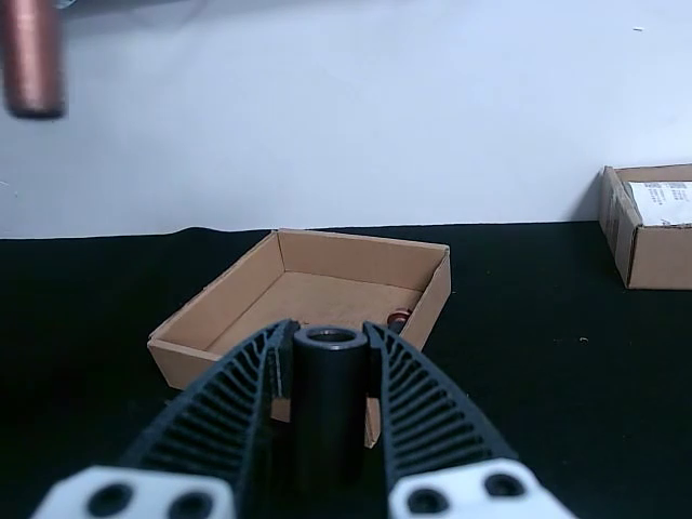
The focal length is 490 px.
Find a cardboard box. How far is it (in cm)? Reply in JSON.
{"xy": [243, 293], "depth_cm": 39.6}
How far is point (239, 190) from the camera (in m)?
0.524
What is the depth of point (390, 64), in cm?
42.2
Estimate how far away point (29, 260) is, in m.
0.568
